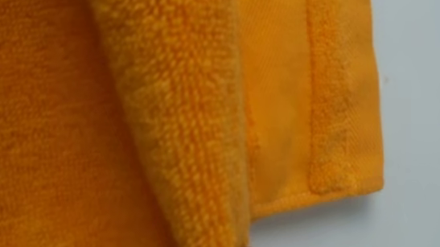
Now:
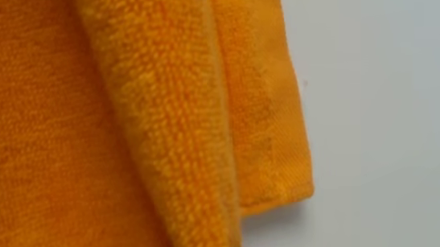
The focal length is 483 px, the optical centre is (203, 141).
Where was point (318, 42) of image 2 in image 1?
[415, 41]
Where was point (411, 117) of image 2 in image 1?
out of view
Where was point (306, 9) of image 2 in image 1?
[407, 8]
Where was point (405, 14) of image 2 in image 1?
out of view
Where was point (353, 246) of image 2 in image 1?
[432, 243]
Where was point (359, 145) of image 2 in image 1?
out of view
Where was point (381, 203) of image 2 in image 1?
out of view
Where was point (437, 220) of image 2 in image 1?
out of view
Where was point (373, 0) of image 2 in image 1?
out of view
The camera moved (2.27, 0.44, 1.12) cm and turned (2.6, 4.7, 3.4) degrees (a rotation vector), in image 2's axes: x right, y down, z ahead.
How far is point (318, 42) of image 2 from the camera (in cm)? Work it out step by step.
In image 1: (415, 41)
Lens distortion: small
Without the rotation = (415, 41) rotated by (-2.6, -4.7, -3.4) degrees = (362, 56)
Disparity in x = 362 - 318 = 44 px
Pixels from centre = 362 - 203 = 159 px
Depth = (focal length · move right - pixels from centre · move ahead) / disparity = (483 · 2.27 - 159 · 1.12) / 44 = (1096.41 - 178.08) / 44 = 918.33 / 44 = 20.9 cm
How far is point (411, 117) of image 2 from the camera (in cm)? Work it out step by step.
In image 1: out of view, so can't triangulate
Depth by eye ≈ 23.8 cm
